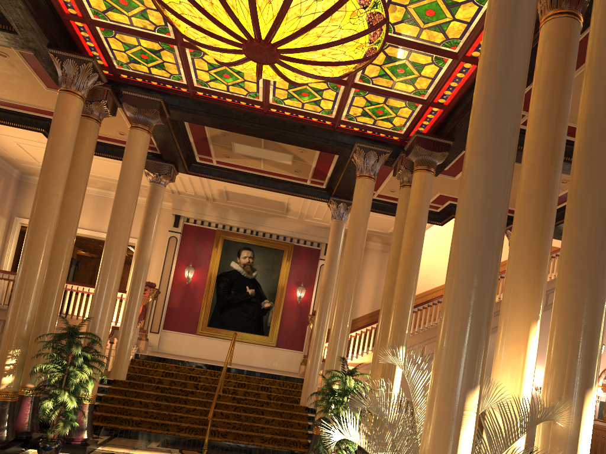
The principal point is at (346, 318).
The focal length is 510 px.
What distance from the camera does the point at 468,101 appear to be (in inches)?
298

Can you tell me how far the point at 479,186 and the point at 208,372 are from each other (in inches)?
396

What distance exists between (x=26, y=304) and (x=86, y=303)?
15007 mm

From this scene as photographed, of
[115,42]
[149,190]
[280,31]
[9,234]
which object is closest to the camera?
[280,31]

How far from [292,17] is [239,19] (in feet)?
2.04

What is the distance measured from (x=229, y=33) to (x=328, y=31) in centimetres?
116

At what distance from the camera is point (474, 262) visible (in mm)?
3384

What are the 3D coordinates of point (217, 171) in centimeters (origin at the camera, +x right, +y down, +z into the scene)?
(-306, -351, 1229)

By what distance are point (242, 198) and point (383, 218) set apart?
4162 mm

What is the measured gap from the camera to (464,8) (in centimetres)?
583

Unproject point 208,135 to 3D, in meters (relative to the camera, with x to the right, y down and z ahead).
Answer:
(-2.81, -3.72, 10.46)

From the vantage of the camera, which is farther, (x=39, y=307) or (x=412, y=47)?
(x=39, y=307)

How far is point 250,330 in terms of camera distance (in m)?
16.6

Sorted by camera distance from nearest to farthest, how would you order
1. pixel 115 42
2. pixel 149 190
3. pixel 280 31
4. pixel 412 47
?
pixel 280 31 < pixel 412 47 < pixel 115 42 < pixel 149 190

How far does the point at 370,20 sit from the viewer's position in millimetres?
5966

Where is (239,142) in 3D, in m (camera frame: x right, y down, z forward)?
(-2.20, -3.65, 10.62)

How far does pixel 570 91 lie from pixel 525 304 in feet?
6.37

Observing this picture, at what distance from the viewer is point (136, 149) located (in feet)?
28.0

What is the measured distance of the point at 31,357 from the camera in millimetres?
8060

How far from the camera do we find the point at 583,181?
143 inches

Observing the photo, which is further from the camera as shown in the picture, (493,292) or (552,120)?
(552,120)

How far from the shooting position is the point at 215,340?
16427 millimetres

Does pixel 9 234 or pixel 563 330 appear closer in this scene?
pixel 563 330
